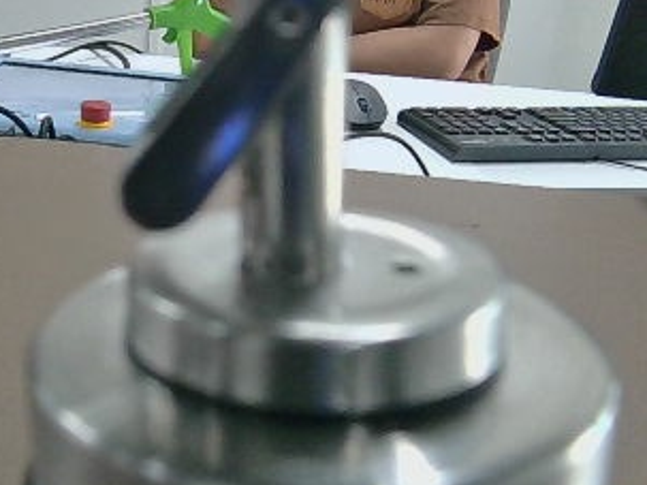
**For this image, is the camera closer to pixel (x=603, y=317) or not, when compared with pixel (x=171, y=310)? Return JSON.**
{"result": false}

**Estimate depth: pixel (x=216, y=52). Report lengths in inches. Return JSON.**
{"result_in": 6.1}

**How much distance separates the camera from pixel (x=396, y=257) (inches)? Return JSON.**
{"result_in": 7.4}

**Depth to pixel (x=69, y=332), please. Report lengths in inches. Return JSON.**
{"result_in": 7.5}

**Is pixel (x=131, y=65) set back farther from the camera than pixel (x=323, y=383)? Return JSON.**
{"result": true}

